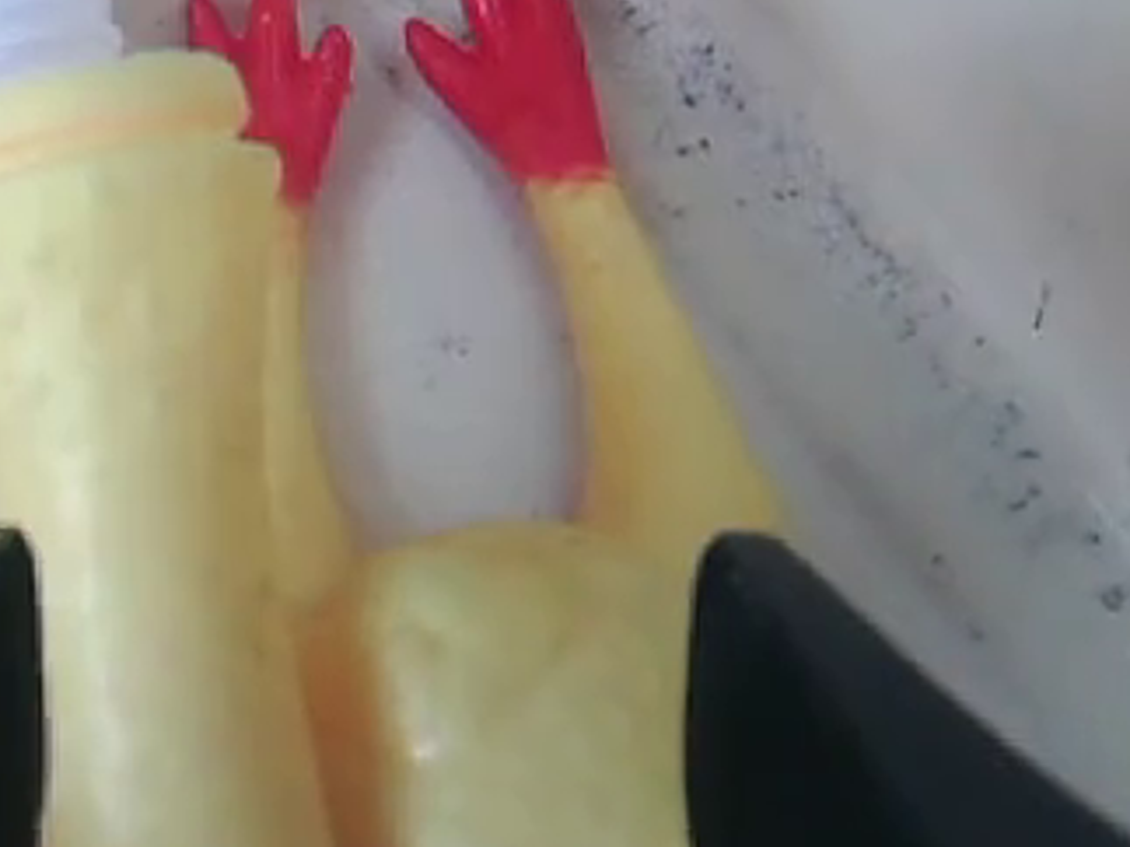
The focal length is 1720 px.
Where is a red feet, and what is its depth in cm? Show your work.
Position in the image: (516, 78)
Edge pixels: (425, 79), (582, 44)
Size in the image = √((582 − 425)² + (79 − 44)²) = 161 px
Actual size ≈ 2.5 cm
Depth = focal length × actual size / size in the image = 1720 × 2.5 / 161 = 26.7 cm
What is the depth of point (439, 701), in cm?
16.2
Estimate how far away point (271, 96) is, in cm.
26.9
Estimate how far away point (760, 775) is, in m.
0.101
